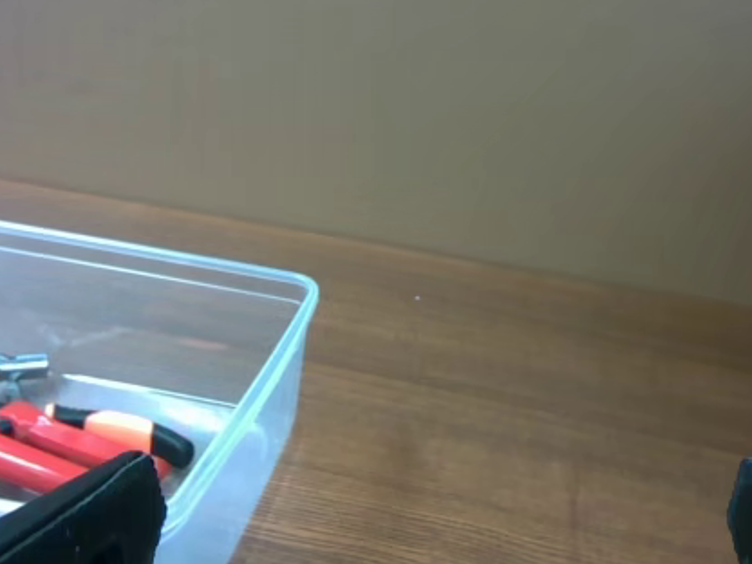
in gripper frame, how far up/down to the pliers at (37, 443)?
132 mm down
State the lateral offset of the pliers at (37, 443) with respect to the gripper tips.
209 mm left
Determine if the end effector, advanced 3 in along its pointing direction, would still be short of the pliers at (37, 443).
yes
